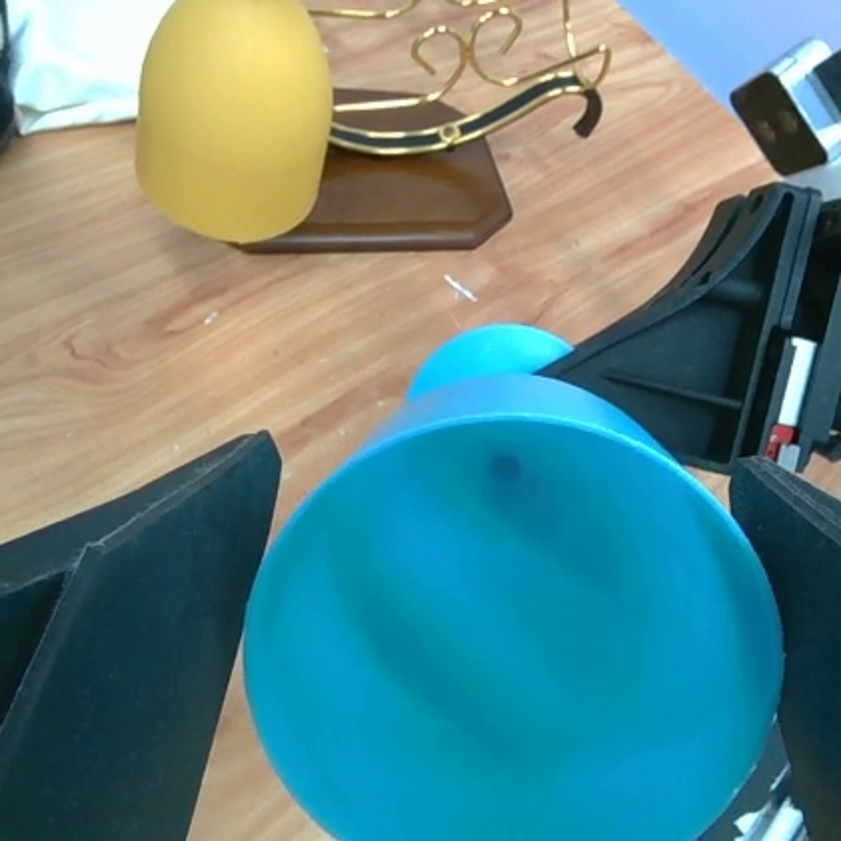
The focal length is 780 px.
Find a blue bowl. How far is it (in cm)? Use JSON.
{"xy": [514, 636], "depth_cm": 13.1}
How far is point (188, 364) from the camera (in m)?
0.417
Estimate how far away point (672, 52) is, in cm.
80.6
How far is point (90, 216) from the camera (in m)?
0.440
